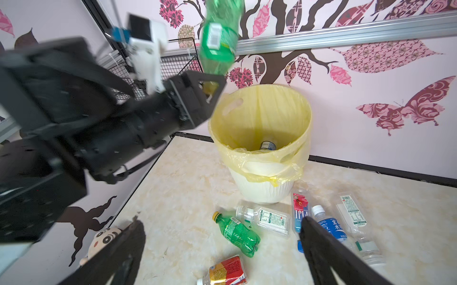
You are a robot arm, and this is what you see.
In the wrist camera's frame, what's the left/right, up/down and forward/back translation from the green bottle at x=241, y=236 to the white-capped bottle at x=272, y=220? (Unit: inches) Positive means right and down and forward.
(3.5, -1.7, 0.2)
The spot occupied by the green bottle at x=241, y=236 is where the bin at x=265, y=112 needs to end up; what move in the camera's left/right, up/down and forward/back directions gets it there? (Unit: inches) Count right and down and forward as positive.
(-3.7, 13.8, -3.9)
